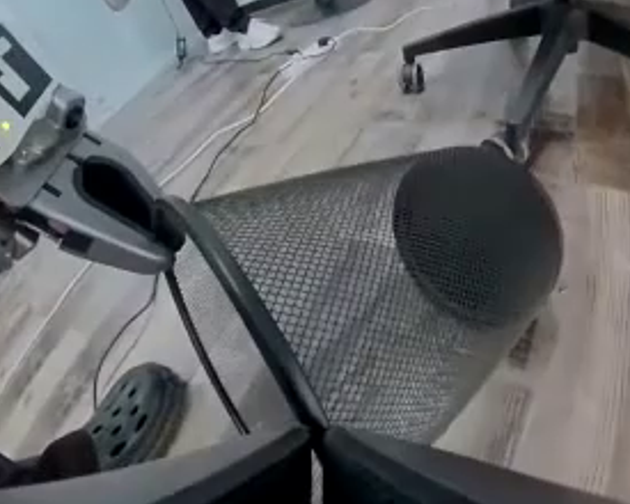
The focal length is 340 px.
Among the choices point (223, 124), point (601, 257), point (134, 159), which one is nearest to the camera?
point (134, 159)

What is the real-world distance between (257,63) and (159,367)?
1230 mm

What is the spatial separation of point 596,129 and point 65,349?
1.07 meters

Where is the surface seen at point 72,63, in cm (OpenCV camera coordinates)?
(-132.0, -103.7, 155.6)

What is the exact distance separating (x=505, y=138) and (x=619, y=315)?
0.910 ft

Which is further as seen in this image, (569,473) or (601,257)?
(601,257)

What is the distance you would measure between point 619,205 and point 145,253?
0.55 m

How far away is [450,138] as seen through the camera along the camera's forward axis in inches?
23.07

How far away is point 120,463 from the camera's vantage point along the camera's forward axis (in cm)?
33.7

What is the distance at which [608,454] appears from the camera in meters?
0.23

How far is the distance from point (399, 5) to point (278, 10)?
103.7cm

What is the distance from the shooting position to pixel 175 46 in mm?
2026

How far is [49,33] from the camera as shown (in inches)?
55.70

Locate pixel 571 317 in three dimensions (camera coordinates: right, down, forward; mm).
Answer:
(280, 69, 323)

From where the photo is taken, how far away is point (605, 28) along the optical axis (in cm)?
42.3

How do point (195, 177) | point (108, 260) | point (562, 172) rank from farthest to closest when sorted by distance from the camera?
point (195, 177) → point (562, 172) → point (108, 260)

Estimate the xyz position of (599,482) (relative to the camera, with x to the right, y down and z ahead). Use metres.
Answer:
(0.254, 0.204, 0.219)

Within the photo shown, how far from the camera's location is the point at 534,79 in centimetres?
43.0

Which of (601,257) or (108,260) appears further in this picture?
(601,257)

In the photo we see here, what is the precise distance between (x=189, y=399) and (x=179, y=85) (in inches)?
60.38

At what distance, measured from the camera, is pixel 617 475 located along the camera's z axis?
8.45 inches

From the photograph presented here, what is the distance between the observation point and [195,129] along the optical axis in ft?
3.44

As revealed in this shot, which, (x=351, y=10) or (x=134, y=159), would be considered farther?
(x=351, y=10)
